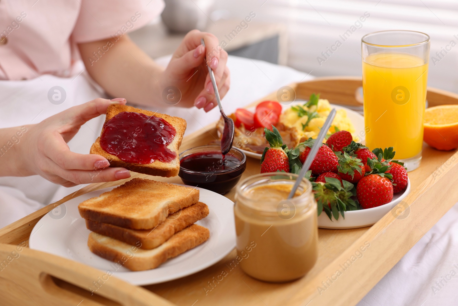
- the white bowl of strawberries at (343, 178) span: 14.9 cm
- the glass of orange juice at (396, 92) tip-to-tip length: 16.1 cm
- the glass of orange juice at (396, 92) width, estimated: 7.2 cm
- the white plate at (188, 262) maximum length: 19.5 cm
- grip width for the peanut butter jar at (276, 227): 7.0 cm
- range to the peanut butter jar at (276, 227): 51.1 cm
